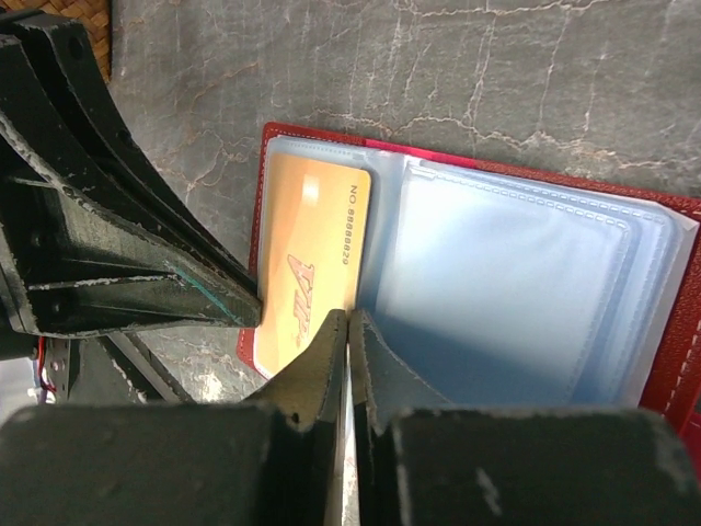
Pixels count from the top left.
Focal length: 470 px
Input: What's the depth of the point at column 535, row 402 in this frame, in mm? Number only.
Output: 114
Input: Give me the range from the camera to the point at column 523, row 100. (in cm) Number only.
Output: 11.9
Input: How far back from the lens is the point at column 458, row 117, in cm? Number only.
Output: 13.2
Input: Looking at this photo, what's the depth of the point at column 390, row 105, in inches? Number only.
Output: 5.9
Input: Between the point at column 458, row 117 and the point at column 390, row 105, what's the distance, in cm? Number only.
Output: 2.6
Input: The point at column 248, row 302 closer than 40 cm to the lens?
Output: Yes.
